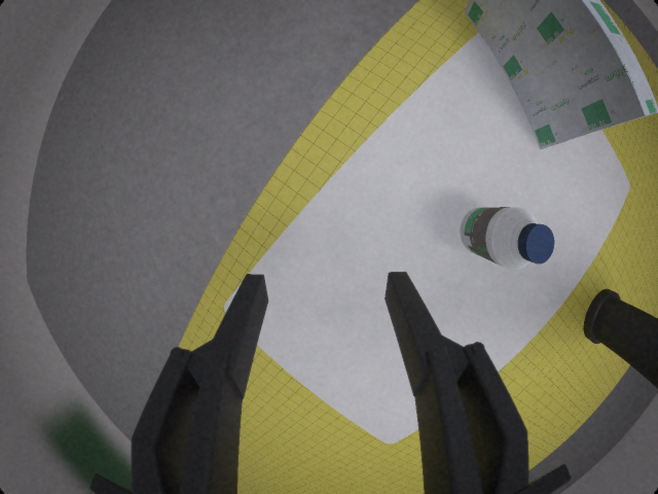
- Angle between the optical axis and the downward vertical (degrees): 13
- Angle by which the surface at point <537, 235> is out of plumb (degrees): 89
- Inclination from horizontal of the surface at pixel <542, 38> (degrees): 90
